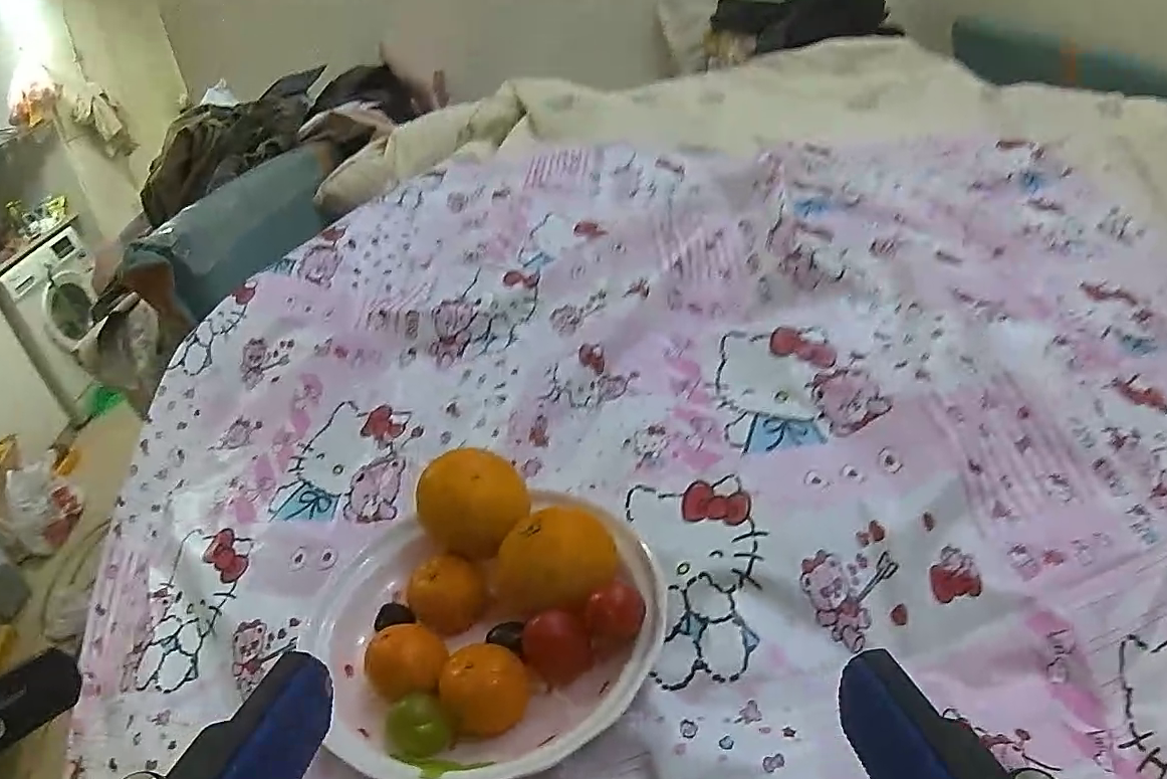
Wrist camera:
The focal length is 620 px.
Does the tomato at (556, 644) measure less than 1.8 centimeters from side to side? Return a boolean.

False

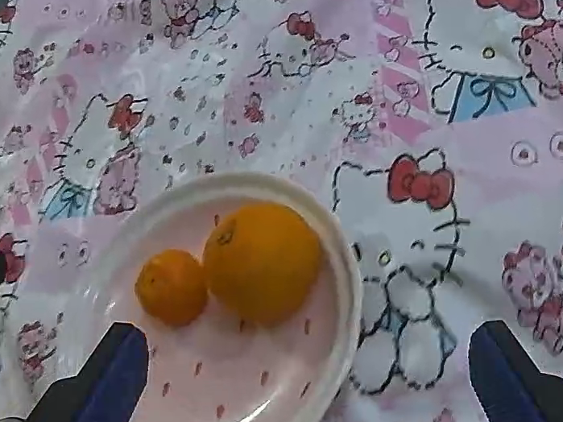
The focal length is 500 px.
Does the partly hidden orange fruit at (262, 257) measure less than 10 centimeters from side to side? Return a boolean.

True

